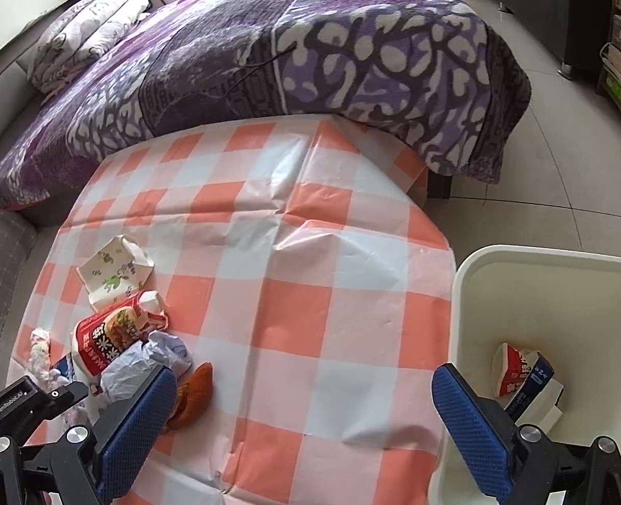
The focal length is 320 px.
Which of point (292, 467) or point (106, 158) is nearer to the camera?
point (292, 467)

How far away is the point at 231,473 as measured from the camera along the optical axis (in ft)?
0.614

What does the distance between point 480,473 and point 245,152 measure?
0.364 m

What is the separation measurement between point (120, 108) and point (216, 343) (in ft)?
1.620

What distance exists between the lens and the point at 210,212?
0.314 metres

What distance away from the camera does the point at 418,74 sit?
1.036 ft

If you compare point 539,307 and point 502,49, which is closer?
point 539,307

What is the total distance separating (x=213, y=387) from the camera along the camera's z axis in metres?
0.227

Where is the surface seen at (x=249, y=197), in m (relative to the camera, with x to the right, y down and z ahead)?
(-0.060, -0.054, 0.304)

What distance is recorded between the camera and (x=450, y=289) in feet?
0.723

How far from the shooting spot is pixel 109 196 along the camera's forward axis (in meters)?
0.407

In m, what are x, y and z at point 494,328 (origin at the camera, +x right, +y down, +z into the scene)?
(0.231, 0.090, 0.338)

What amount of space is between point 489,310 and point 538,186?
0.418 meters

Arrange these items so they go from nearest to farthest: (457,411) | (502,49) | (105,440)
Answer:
(105,440)
(457,411)
(502,49)

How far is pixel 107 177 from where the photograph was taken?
454 millimetres

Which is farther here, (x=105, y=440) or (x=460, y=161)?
(x=460, y=161)

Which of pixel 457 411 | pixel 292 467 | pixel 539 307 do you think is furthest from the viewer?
pixel 539 307

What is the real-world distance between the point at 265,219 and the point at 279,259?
0.047m

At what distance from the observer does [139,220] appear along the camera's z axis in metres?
0.344

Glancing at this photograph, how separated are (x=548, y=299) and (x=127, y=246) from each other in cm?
42.7

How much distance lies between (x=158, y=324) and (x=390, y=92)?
359 millimetres

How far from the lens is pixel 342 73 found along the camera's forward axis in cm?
35.1

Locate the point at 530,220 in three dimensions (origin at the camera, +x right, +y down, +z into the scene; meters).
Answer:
(0.414, -0.071, 0.488)
